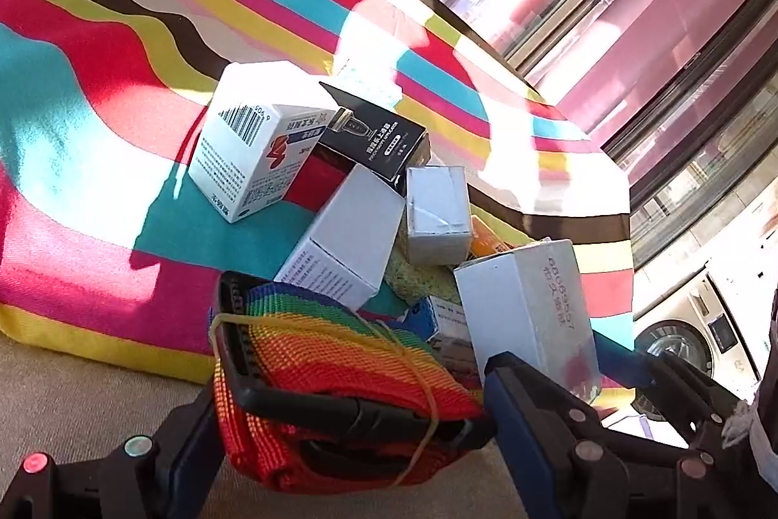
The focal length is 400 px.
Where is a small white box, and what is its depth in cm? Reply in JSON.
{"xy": [341, 256], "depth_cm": 15.2}
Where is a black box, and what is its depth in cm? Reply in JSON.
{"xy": [377, 138], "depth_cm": 21.3}
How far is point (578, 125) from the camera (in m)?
1.008
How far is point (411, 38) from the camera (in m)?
0.491
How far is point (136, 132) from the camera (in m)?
0.163
